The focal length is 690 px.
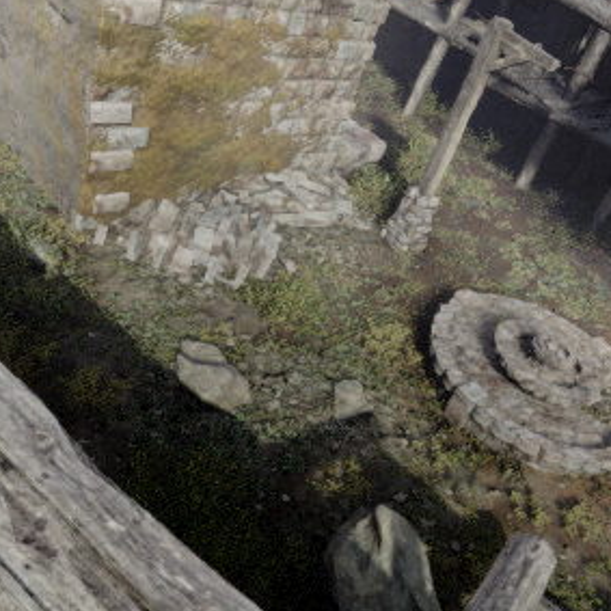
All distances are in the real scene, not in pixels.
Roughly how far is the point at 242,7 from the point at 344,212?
4781 millimetres

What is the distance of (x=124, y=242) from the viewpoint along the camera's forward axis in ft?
41.1

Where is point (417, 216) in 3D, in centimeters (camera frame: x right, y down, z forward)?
(237, -181, 1436)

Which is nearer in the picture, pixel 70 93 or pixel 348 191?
pixel 70 93

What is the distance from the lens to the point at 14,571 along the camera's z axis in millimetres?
3814

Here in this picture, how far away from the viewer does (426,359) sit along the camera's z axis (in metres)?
11.9

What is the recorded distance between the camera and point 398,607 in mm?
7472

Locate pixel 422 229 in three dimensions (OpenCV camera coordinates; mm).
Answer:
(2508, -1572, 14599)

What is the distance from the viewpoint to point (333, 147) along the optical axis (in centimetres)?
1554

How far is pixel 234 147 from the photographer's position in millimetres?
13671

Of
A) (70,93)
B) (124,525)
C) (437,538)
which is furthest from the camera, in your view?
(70,93)

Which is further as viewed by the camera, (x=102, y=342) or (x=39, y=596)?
(x=102, y=342)

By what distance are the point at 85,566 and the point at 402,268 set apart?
35.1ft

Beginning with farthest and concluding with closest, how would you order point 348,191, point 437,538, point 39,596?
point 348,191, point 437,538, point 39,596

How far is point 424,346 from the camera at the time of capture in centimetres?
1231

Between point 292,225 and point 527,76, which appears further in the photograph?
point 527,76

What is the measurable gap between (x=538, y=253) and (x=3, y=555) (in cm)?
1472

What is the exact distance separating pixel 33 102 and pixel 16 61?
2.77 feet

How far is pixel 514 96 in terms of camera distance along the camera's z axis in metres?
18.7

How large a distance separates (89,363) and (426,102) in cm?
1499

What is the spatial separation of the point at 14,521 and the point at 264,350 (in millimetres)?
7182

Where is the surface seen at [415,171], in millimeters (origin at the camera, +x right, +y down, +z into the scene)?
(2870, -3392, 17731)

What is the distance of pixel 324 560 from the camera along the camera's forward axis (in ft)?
25.3
